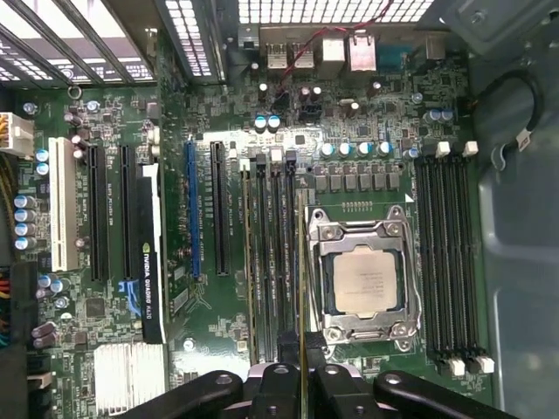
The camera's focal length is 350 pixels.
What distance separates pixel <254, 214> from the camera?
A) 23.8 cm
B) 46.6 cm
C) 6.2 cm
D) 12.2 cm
A)
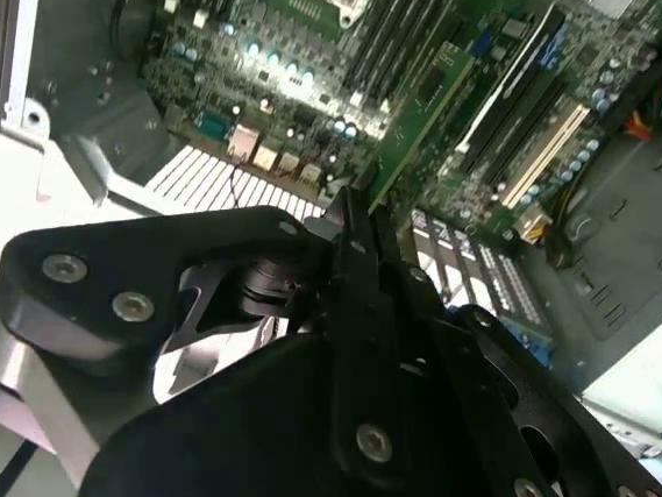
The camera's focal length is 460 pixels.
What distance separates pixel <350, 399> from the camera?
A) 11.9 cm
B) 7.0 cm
B)
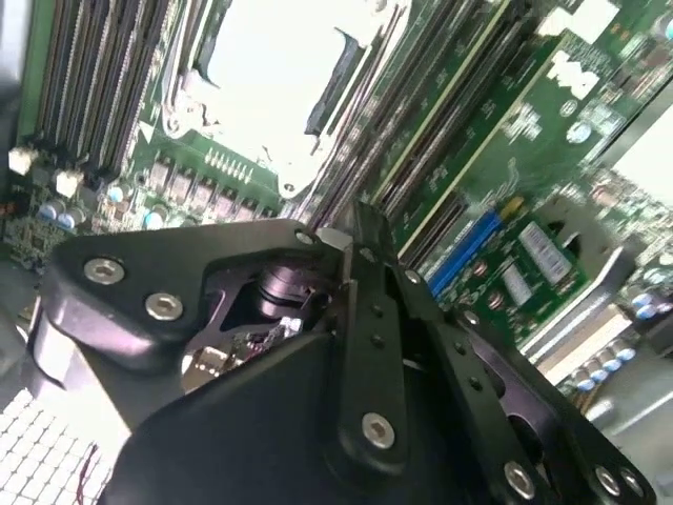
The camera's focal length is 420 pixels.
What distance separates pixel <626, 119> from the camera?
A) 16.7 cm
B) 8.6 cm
A)
